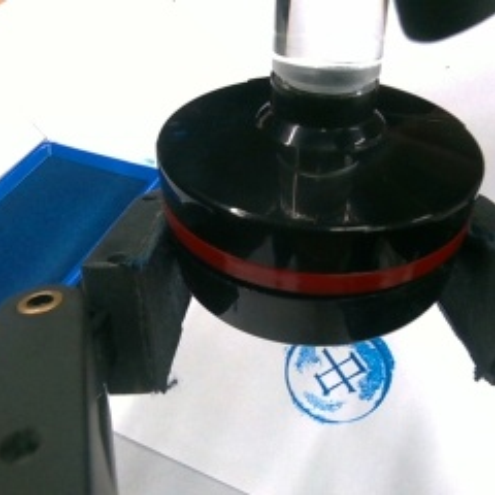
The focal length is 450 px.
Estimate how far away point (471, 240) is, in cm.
7.3
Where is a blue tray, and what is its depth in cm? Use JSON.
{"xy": [13, 246], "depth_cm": 20.5}
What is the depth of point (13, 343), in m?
0.056
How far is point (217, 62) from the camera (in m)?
0.328
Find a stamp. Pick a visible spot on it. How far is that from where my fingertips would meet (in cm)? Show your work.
Where the fingertips would meet: pixel (304, 228), depth ≈ 10.8 cm
Stamp: pixel (337, 376), depth ≈ 17.1 cm
Ahead = object depth − fingertip depth = 17.1 − 10.8 = 6.3 cm
Right of the fingertips ≈ 1.5 cm
Down from the fingertips ≈ 5.4 cm
Total distance = √(ahead² + right² + down²) = √(6.3² + 1.5² + 5.4²) = 8.4 cm
